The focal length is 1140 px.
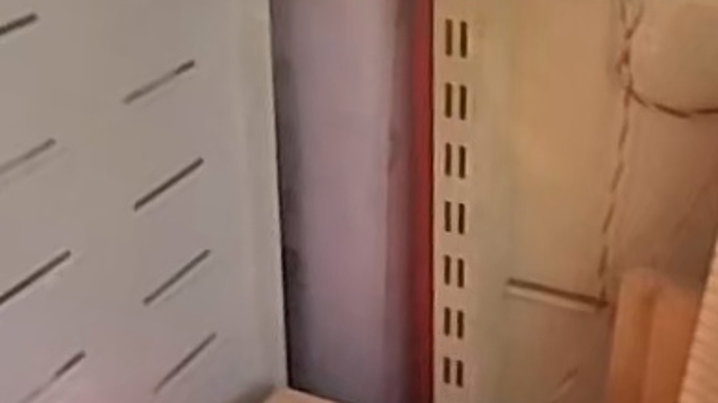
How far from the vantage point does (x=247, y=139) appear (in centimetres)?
90.4

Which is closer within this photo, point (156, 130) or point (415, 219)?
point (156, 130)

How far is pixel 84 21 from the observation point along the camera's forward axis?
0.721 meters

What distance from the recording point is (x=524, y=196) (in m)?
0.960

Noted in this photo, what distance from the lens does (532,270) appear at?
0.977m

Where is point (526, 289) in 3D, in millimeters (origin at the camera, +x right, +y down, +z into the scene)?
(145, 76, 983)

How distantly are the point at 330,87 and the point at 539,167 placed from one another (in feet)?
0.606

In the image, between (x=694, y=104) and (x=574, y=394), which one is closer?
(x=694, y=104)

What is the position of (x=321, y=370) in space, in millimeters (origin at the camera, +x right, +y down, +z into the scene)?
(-34, 153, 1033)

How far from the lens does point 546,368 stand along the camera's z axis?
1000 mm

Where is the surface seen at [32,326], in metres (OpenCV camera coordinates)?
(-0.203, 0.078, 0.729)

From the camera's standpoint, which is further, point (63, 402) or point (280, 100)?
point (280, 100)

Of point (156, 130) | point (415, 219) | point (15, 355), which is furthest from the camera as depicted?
point (415, 219)

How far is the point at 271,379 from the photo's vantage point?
101.9 cm

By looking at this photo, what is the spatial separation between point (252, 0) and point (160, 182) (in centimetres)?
15.5

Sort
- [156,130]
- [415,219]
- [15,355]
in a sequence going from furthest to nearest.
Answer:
[415,219] → [156,130] → [15,355]

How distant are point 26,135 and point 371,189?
35.1cm

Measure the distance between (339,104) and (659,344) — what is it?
1.051 ft

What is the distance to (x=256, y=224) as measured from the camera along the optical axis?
0.945 metres

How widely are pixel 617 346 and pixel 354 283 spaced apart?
241 millimetres

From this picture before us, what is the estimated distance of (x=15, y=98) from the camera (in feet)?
2.221

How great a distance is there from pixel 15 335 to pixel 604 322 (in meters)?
0.442

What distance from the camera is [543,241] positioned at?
3.163 ft
